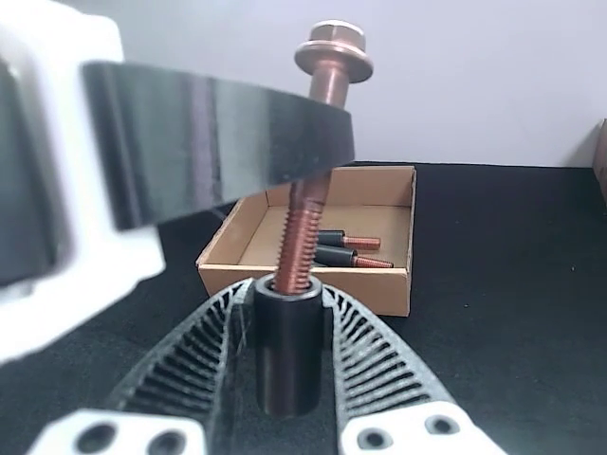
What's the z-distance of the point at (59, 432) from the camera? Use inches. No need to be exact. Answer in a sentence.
The distance between the lens and the point at (59, 432) is 3 inches.
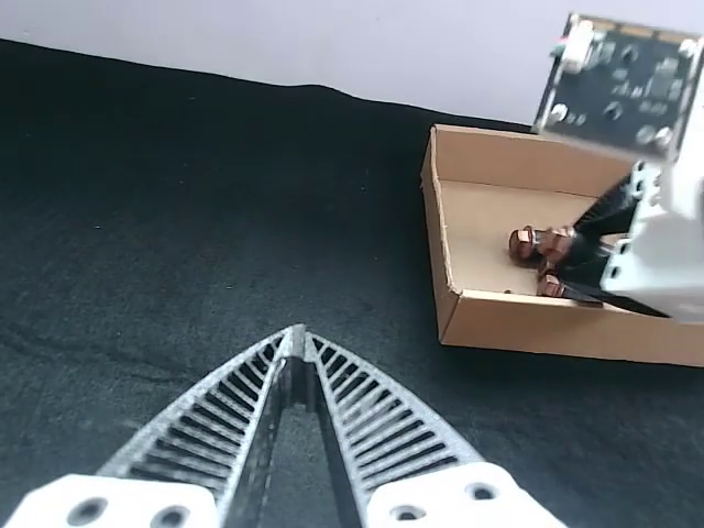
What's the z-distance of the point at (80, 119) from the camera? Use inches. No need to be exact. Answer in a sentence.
The distance between the lens and the point at (80, 119) is 14 inches.
